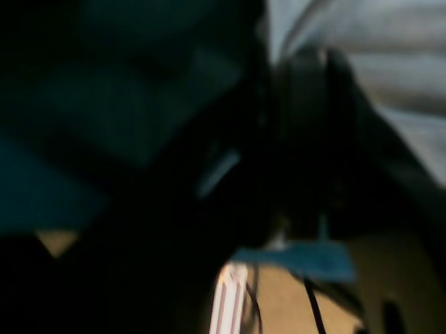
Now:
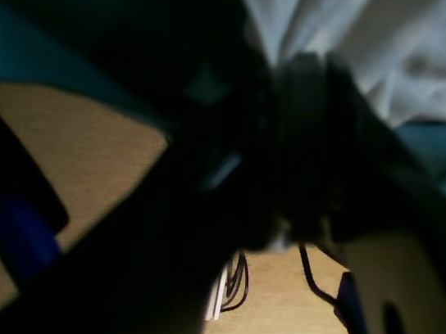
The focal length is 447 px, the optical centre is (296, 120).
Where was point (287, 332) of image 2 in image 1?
out of view
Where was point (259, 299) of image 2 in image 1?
out of view
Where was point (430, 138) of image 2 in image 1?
hidden
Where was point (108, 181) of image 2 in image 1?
hidden
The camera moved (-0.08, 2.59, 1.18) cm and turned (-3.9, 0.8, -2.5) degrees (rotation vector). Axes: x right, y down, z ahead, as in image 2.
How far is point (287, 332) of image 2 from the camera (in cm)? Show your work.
Same point in image 1: out of view, so can't triangulate
Depth by eye ≈ 106.2 cm
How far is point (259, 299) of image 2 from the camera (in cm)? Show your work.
Same point in image 1: out of view, so can't triangulate
Depth by eye ≈ 101.8 cm
